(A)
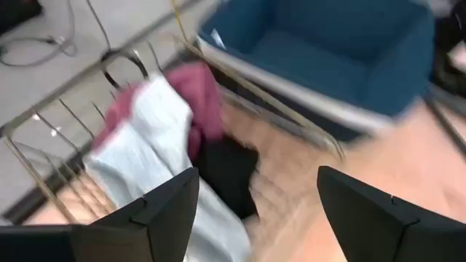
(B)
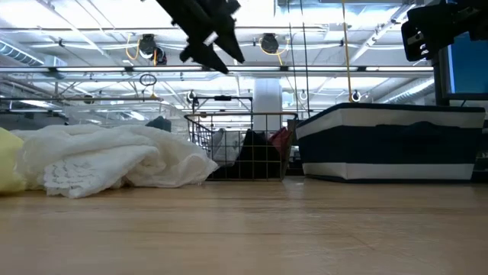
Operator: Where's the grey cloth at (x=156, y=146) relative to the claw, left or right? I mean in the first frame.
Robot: Left, no doubt.
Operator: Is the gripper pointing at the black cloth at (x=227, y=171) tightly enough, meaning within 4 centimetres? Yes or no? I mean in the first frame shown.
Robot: no
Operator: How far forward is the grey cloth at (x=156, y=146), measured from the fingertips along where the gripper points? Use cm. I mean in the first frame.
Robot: Roughly 14.4 centimetres.
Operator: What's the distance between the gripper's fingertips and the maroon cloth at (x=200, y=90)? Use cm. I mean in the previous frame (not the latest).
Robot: 19.2 centimetres in a straight line.
